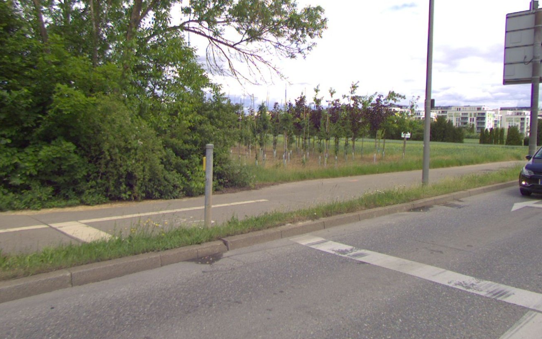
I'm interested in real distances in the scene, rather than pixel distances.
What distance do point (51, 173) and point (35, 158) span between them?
0.67 m

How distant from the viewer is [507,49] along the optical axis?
69.7ft

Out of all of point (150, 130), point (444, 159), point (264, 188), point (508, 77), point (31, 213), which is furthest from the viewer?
point (444, 159)

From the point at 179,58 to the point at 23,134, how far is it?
15.8ft

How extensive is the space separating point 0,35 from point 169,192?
17.9 feet

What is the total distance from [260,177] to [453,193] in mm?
7280

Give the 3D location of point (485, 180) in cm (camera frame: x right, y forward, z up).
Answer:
(632, 1262, -29)

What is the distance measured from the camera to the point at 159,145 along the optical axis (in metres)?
10.2

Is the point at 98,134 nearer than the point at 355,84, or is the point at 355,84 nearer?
the point at 98,134

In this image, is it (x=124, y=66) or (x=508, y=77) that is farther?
(x=508, y=77)

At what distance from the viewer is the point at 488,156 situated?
3456 cm

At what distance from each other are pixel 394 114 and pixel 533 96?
38.4ft

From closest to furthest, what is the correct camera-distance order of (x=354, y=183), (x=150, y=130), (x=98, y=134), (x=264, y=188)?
(x=98, y=134), (x=150, y=130), (x=264, y=188), (x=354, y=183)

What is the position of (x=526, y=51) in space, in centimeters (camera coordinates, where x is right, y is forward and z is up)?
(1250, 2058, 560)

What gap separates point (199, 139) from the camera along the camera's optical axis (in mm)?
11882

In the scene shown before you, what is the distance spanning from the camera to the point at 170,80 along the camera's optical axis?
502 inches

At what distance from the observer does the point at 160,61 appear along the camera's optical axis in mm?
13991

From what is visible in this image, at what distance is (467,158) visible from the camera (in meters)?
31.2

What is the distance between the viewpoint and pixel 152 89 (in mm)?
12707

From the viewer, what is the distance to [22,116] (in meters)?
8.69

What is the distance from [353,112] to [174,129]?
907 inches

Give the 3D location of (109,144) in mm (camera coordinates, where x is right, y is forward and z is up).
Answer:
(-3710, 9121, 550)
